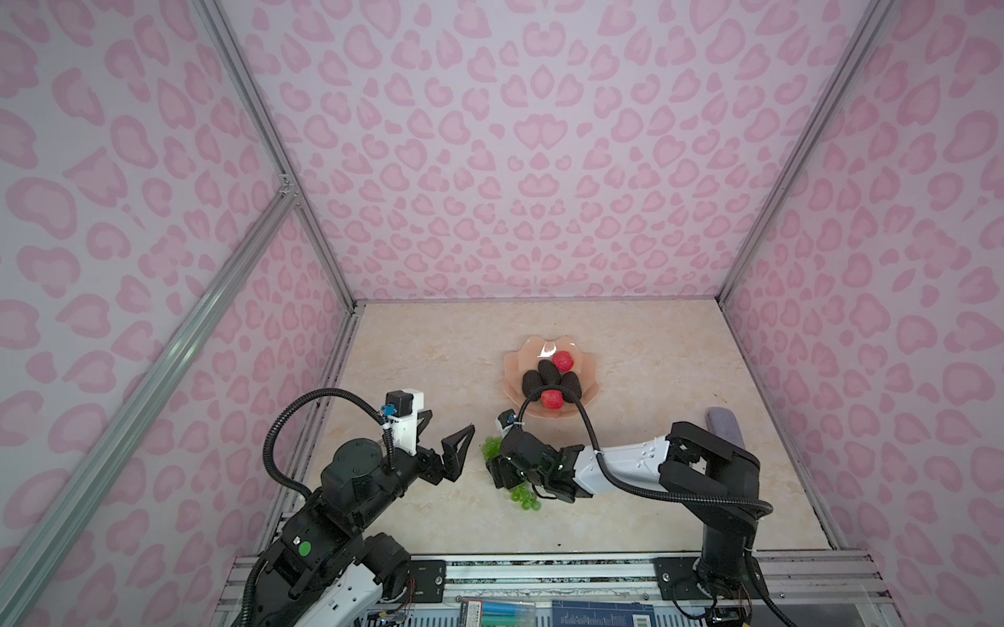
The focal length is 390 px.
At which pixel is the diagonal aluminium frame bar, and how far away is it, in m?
(283, 194), 0.921 m
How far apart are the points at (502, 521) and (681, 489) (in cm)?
47.2
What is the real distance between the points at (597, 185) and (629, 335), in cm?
43.3
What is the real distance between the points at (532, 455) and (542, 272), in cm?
65.0
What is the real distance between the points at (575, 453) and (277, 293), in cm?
78.3
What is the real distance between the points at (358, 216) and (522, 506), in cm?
83.1
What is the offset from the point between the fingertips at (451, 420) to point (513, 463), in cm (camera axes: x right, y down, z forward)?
10.7, 8.5, 3.6
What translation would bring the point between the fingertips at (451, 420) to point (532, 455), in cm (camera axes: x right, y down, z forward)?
13.8, 6.3, 1.3
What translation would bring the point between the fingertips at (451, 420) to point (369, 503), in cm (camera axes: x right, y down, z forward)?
-8.1, 7.5, -15.3
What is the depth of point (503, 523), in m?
0.822
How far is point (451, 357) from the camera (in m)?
1.103
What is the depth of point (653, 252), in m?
1.137
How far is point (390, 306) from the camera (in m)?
1.235
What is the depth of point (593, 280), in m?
1.214
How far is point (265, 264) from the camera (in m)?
0.893
